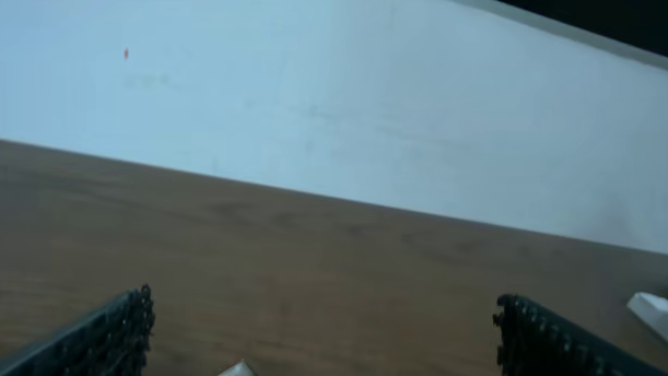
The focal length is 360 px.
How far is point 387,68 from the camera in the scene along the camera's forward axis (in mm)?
559

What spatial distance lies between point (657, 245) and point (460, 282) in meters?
0.661

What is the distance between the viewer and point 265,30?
0.511 meters

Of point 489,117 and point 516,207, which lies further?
point 516,207

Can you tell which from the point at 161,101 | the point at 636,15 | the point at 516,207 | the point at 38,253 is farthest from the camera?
the point at 516,207

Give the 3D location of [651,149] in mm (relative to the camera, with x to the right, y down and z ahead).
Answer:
(631, -77, 699)

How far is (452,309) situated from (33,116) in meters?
0.649

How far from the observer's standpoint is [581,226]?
767mm

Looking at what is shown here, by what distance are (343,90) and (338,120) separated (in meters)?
0.050

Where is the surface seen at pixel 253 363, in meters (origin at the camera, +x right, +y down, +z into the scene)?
(-0.070, 0.153, 0.308)

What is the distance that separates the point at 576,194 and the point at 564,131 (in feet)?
0.505

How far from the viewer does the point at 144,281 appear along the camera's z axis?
0.357m

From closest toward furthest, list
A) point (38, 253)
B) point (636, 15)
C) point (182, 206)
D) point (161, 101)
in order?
point (38, 253) < point (182, 206) < point (161, 101) < point (636, 15)

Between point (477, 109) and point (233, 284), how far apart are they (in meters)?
0.485

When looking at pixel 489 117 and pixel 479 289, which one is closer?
pixel 479 289

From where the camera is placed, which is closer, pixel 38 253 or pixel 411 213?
pixel 38 253

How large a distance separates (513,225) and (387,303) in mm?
445

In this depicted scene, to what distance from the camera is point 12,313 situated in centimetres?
29.0

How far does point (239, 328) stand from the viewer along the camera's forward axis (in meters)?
0.337

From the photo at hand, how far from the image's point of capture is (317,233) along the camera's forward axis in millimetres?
523

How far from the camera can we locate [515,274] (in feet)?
1.863

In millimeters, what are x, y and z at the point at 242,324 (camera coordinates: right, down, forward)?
(-89, 131, 342)

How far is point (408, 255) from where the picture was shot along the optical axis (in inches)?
21.12
